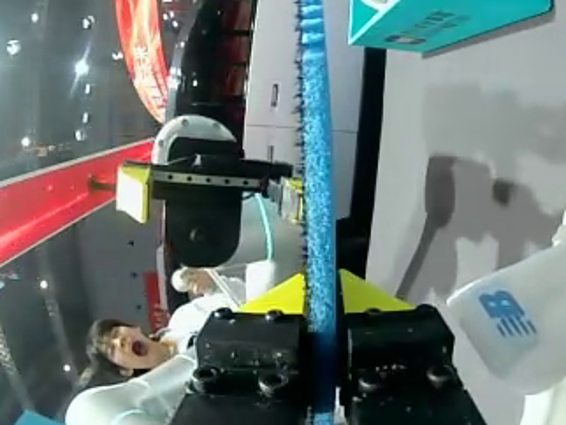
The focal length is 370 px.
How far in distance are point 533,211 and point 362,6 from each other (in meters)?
0.436

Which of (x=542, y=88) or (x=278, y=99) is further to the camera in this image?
(x=278, y=99)

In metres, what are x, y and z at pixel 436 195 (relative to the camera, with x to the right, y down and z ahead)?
(0.237, -0.021, 0.545)

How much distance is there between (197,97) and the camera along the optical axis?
8.286 feet

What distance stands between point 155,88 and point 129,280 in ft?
11.536

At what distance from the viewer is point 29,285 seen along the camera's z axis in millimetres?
4901

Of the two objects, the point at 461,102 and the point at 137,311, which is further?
the point at 137,311

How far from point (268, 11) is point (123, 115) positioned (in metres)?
4.799

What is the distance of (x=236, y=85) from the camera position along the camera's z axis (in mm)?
2484

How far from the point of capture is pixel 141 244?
252.21 inches

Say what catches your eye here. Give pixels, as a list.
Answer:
- insole [319, 71]

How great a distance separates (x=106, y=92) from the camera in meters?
5.931

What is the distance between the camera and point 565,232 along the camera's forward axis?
14.3 cm

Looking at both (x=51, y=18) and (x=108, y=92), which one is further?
(x=108, y=92)

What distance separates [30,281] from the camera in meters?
4.947

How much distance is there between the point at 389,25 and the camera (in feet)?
1.321

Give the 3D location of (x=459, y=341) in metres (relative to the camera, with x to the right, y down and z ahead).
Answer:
(0.228, 0.185, 0.442)

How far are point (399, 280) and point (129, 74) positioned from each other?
21.104 feet
